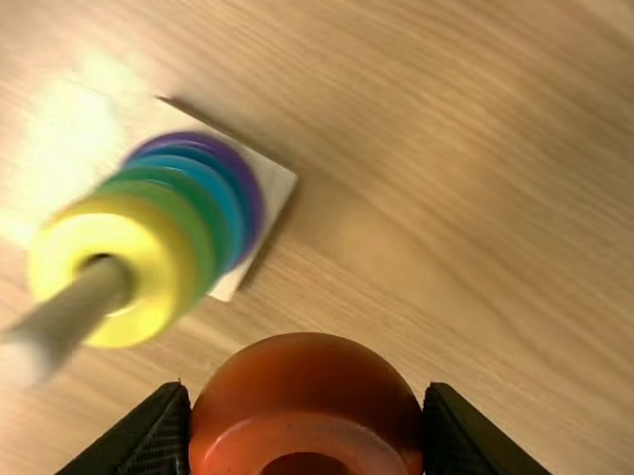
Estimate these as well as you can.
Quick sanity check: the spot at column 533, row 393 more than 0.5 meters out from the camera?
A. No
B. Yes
A

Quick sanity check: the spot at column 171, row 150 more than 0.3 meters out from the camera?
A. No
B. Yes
A

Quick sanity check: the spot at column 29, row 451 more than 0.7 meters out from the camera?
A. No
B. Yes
A

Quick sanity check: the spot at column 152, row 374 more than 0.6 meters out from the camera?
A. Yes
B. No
B

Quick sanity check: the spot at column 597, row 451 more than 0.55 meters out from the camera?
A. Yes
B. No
B

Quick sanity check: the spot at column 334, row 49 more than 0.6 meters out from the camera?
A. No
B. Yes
A

